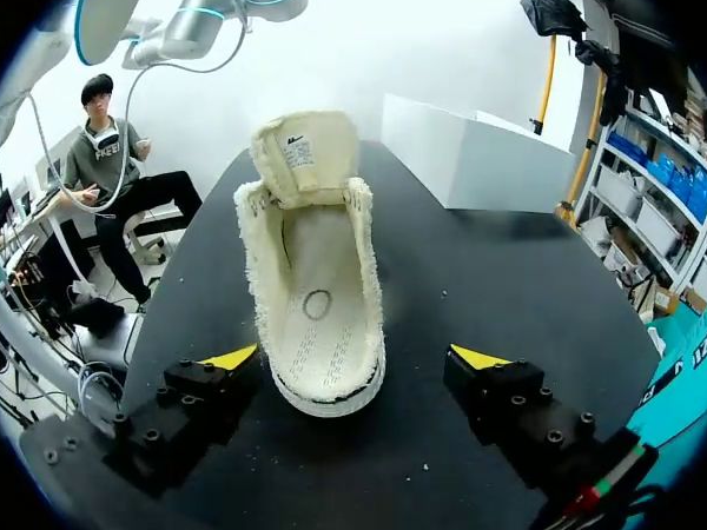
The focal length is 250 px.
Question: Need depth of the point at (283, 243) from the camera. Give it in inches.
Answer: 9.1 inches

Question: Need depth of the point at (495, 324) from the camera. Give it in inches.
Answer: 7.9 inches

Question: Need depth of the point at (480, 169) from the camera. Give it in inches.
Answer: 12.1 inches

